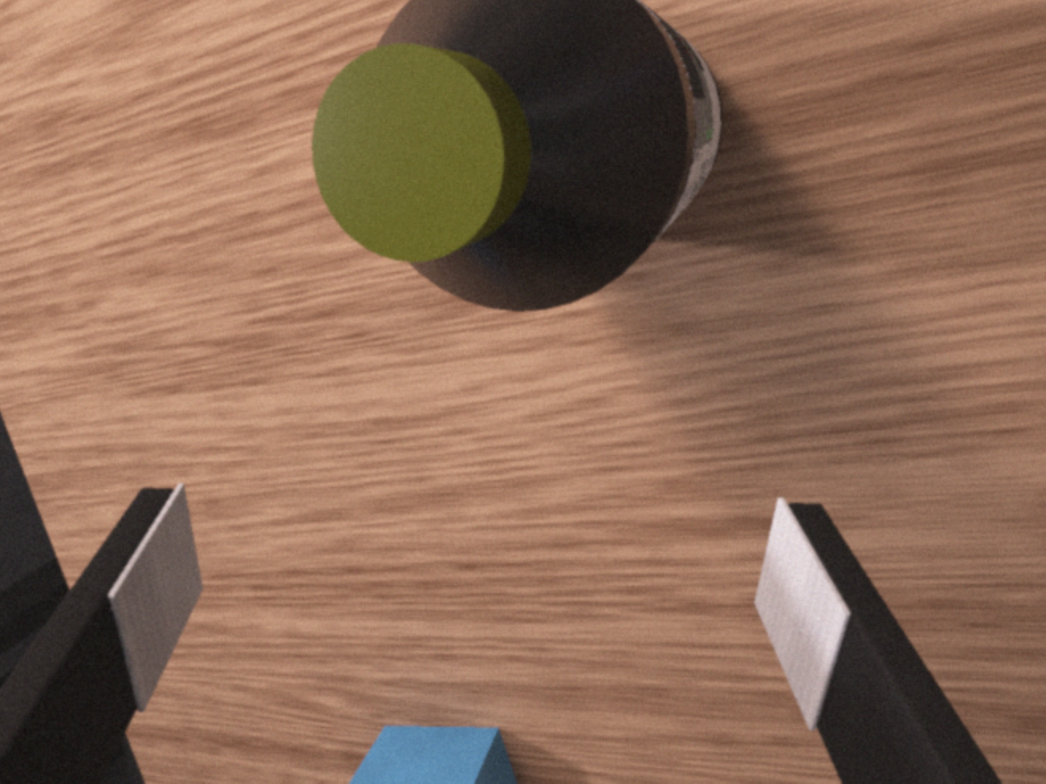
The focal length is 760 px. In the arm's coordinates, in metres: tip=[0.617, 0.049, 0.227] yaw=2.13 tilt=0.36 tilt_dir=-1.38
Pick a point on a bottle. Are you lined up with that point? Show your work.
Bottle: pixel (464, 140)
Going straight down, the gripper lands at: (639, 307)
Offset right in the picture: about -0.004 m
Offset up in the picture: about 0.060 m
Picture right, in the arm's axes = (cos(yaw), sin(yaw)) = (cos(2.13), sin(2.13)) = (-0.531, 0.848)
Picture up, in the arm's axes = (-sin(yaw), cos(yaw)) = (-0.848, -0.531)
Move = offset right * picture right + offset up * picture up = -0.004 * (-0.531, 0.848) + 0.060 * (-0.848, -0.531) = (-0.049, -0.035) m
New position = tip + move = (0.617, 0.049) + (-0.049, -0.035) = (0.568, 0.014) m
Length of the move = sqrt((-0.049)^2 + (-0.035)^2) = 0.060 m
Lined up (within 0.02 m)? 0.060 >= 0.02, so no
